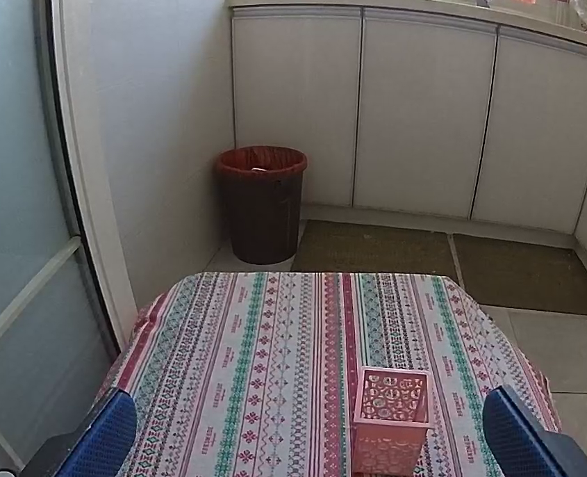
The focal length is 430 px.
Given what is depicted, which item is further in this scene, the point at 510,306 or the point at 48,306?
the point at 510,306

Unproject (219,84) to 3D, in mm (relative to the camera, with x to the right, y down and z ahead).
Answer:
(-220, -458, 1207)

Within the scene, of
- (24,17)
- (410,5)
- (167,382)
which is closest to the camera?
(24,17)

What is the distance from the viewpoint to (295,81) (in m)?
1.269

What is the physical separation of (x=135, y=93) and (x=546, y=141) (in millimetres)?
1181

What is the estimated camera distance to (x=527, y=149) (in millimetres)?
1205

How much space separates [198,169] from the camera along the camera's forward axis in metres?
1.133

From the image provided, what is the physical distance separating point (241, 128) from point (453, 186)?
2.357ft

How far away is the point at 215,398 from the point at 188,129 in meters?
0.730

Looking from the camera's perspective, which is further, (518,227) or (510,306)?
(518,227)

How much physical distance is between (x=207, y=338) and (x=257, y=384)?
0.119 meters

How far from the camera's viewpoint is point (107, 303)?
0.578 meters

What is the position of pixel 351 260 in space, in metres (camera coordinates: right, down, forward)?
(0.175, 0.066, 1.294)

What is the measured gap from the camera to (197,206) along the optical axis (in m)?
1.161

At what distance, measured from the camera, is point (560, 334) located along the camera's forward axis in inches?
38.29

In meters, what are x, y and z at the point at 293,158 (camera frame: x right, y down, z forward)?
(-0.001, -0.245, 1.295)

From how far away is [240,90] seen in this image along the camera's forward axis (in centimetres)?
131.7

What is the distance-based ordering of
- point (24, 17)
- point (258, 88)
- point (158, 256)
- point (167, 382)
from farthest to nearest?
point (258, 88)
point (158, 256)
point (167, 382)
point (24, 17)

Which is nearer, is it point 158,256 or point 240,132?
point 158,256

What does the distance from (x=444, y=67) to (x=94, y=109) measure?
101.6cm

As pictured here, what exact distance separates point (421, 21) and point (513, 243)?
811 mm

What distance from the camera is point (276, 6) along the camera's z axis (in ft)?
3.814

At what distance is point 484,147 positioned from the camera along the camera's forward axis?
1242 millimetres
